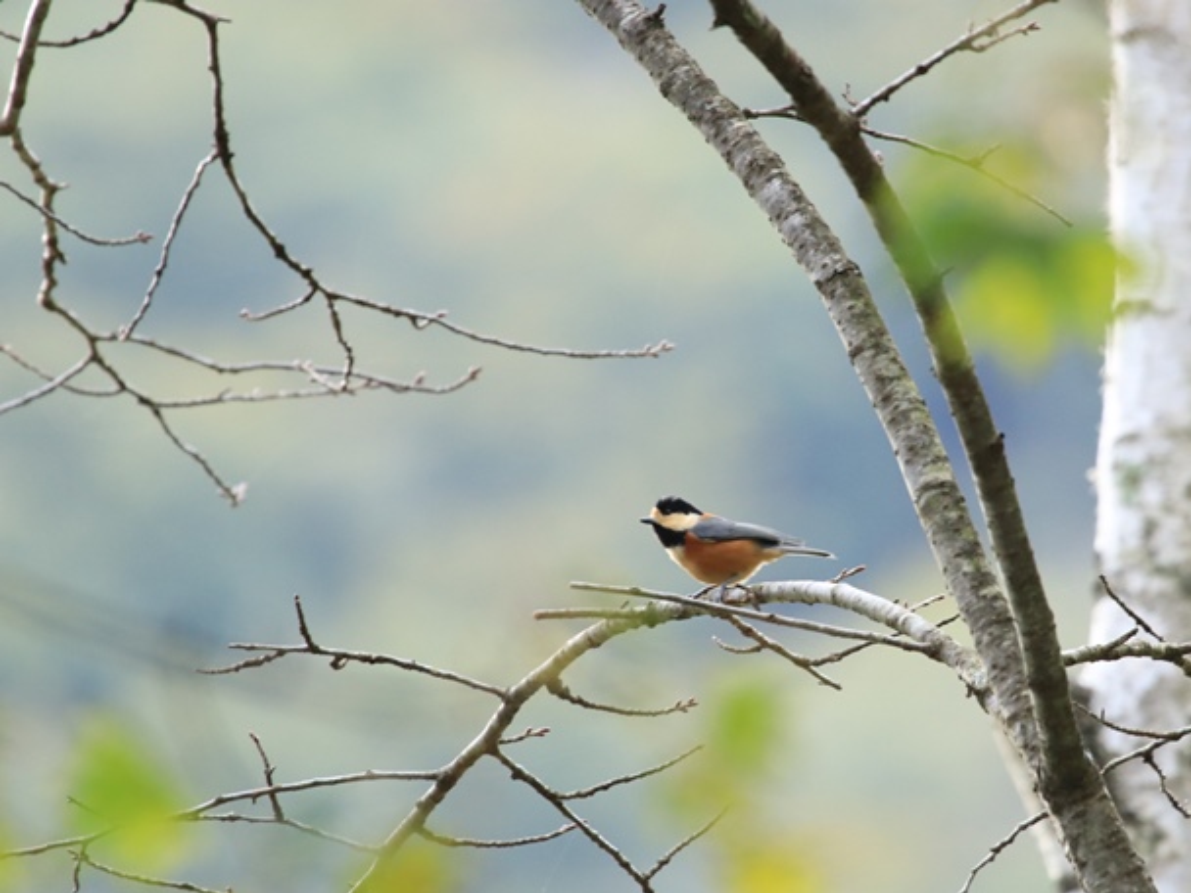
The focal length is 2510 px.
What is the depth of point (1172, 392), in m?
2.384
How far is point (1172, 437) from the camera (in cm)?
237.4
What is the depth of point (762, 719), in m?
1.121
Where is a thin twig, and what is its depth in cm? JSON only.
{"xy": [974, 876], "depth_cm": 177.4}
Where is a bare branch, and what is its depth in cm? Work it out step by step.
Pixel: (343, 658)
Edge pixels: (230, 643), (504, 690)
Apparent span = √((504 − 230)² + (690 − 643)²) = 278 px
Real span ≈ 18.1 cm
Distance from the camera = focal length × real span ÷ apparent span = 2510 × 18.1 ÷ 278 = 163.4 cm
